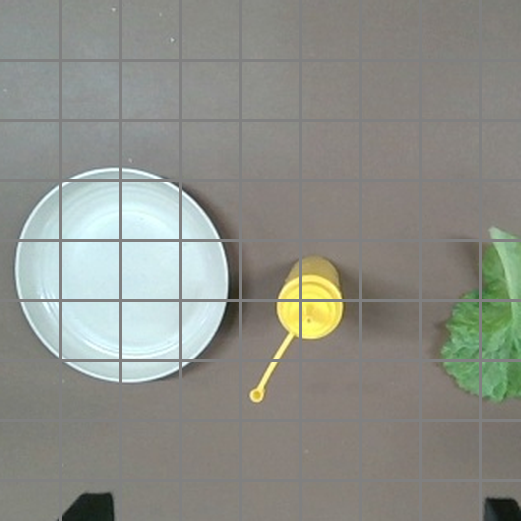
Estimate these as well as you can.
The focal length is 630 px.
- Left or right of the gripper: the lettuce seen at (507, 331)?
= right
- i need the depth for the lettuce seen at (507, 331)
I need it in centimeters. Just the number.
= 57.7
